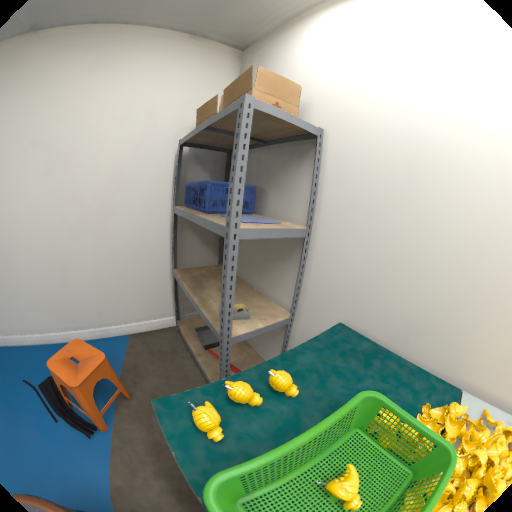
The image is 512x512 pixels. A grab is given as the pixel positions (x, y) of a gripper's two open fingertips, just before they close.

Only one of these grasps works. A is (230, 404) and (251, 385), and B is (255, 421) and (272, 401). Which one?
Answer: A

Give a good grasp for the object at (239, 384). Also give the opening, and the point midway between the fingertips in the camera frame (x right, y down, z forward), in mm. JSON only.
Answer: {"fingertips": [[233, 405], [253, 387]], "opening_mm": 72, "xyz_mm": [-27, 318, 395]}

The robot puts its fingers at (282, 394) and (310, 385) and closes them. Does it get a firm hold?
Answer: No

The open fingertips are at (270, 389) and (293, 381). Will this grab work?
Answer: Yes

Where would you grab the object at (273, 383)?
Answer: [[272, 391], [292, 379]]

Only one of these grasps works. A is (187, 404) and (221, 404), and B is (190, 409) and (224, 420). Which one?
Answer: B

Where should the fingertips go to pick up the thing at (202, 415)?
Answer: [[190, 426], [225, 422]]

